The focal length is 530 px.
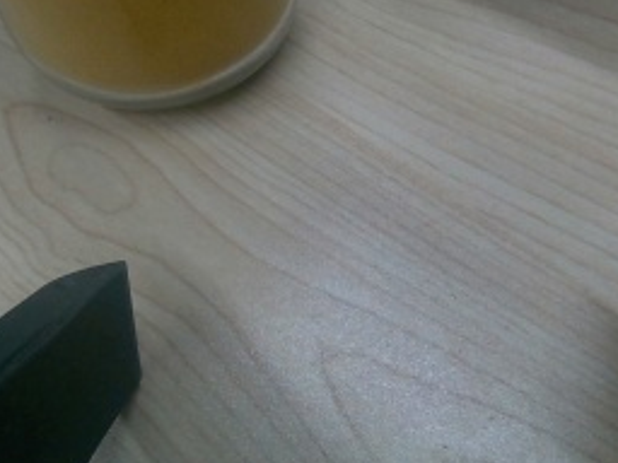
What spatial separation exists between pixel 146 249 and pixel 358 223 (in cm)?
5.7

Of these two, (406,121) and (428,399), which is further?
(406,121)

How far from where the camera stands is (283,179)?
0.15m

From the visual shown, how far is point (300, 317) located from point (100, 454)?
0.175 ft

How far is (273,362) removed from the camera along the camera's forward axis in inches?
4.93

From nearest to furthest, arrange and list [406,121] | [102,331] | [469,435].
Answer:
[102,331]
[469,435]
[406,121]

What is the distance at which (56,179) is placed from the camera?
0.509 feet

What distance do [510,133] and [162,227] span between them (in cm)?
10.4

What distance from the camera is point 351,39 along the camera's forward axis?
0.578 feet

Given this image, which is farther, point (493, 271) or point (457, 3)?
point (457, 3)

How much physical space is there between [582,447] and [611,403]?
0.01 meters

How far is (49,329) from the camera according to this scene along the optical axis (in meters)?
0.07

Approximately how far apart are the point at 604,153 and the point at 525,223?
3.6 centimetres

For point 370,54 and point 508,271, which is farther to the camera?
point 370,54

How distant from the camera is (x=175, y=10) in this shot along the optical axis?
13.7 cm

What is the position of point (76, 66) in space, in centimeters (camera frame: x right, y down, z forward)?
(-6.4, -4.6, 15.0)

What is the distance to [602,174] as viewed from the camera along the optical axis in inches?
5.70

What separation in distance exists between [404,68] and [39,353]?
13.8cm

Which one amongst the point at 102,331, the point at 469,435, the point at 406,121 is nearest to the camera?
the point at 102,331

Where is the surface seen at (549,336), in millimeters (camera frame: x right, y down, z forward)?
(59, 26, 124)

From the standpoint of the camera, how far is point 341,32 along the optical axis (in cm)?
17.8

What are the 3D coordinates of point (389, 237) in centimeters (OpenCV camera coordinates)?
(2.2, 0.2, 13.9)

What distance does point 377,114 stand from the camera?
160mm
